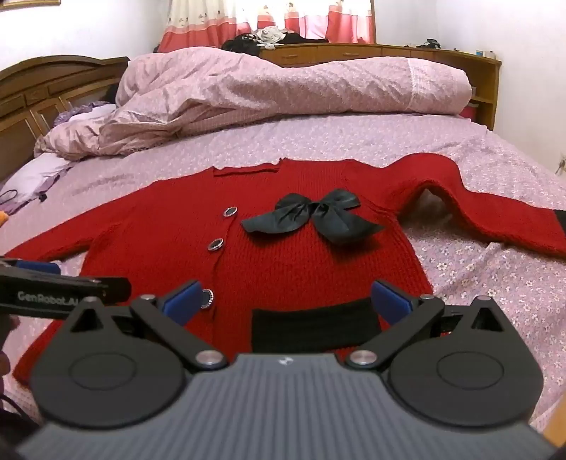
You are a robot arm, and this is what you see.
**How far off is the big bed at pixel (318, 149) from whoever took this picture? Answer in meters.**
0.555

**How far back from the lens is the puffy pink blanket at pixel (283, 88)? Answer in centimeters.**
71.9

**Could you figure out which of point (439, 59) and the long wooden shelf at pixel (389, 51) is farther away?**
long wooden shelf at pixel (389, 51)

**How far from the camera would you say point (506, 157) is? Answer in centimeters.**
43.8

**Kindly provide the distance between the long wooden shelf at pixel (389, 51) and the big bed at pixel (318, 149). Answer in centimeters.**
217.3

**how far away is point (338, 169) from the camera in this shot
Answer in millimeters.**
422

